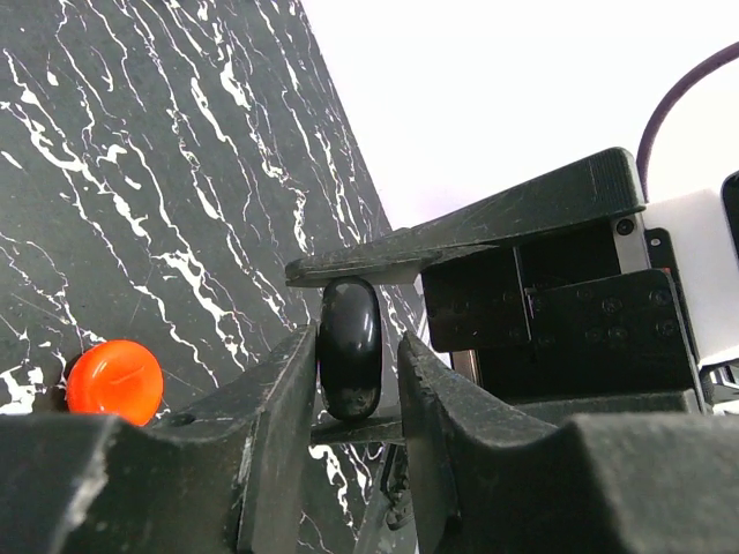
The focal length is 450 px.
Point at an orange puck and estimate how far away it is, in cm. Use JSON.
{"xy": [117, 377], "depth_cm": 22.7}
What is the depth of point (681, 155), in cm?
57.2
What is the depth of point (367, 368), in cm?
13.6
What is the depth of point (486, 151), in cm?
64.2
